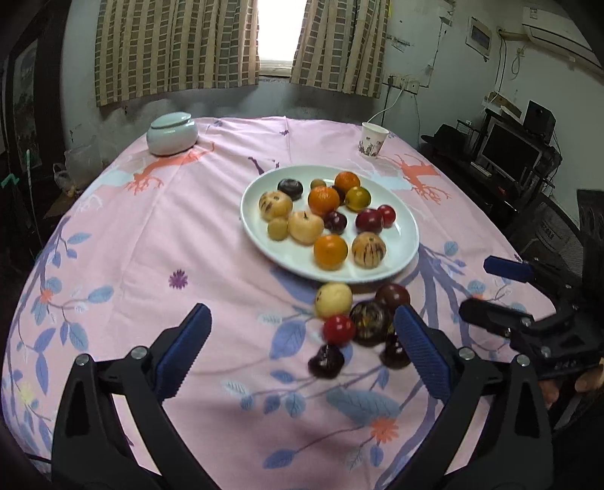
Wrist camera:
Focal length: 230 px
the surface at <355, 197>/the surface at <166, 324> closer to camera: the surface at <166, 324>
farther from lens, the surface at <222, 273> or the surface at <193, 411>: the surface at <222, 273>
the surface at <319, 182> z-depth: 37.4 cm
